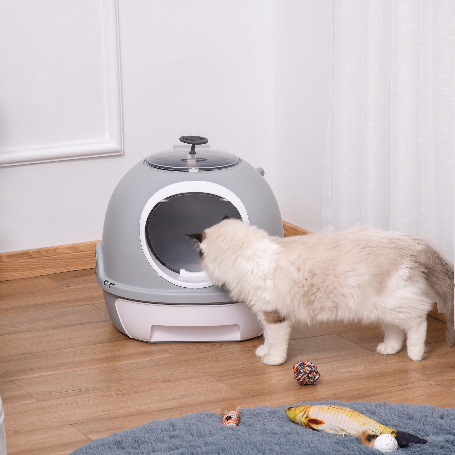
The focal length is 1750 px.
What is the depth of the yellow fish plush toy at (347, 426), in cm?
348.2
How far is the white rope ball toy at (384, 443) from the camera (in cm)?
341.2
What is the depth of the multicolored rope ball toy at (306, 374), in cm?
366.1
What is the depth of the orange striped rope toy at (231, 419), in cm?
352.5
